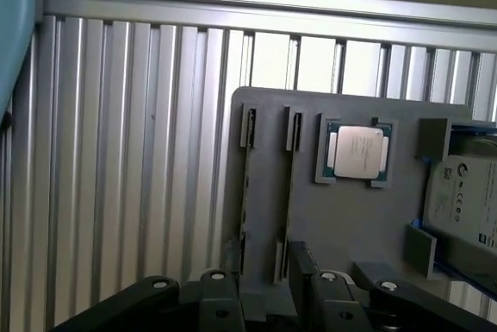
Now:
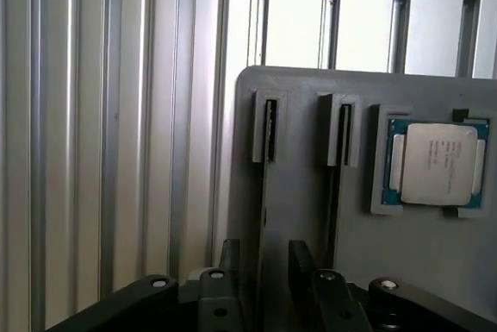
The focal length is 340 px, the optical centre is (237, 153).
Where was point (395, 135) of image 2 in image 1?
[331, 133]
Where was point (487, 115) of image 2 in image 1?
[390, 122]
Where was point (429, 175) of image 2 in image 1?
[351, 158]
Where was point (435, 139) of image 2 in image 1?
[356, 136]
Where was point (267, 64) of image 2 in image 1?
[252, 85]
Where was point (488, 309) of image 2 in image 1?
[393, 248]
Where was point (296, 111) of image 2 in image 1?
[270, 116]
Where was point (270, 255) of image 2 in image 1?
[251, 209]
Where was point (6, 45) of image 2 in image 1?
[85, 69]
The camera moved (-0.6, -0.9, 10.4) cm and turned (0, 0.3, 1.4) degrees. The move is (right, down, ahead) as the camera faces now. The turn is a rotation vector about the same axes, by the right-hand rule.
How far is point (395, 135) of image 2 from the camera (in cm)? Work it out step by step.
Same point in image 1: (331, 133)
Lens distortion: small
Without the rotation = (331, 133) rotated by (0, -0.3, -1.4) degrees = (329, 131)
Shift in x = 329 − 395 = -66 px
Pixels from centre = 329 − 237 = 92 px
Depth = (focal length × move right − pixels from centre × move ahead) / shift = (340 × (-0.6) − 92 × 10.4) / (-66) = (-204 − 956.8) / (-66) = -1160.8 / (-66) = 17.6 cm
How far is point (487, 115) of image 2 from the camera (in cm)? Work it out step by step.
Same point in image 1: (390, 122)
Lens distortion: small
Without the rotation = (390, 122) rotated by (0, -0.3, -1.4) degrees = (387, 118)
Shift in x = 387 − 487 = -100 px
Pixels from centre = 387 − 237 = 150 px
Depth = (focal length × move right − pixels from centre × move ahead) / shift = (340 × (-0.6) − 150 × 10.4) / (-100) = (-204 − 1560) / (-100) = -1764 / (-100) = 17.6 cm
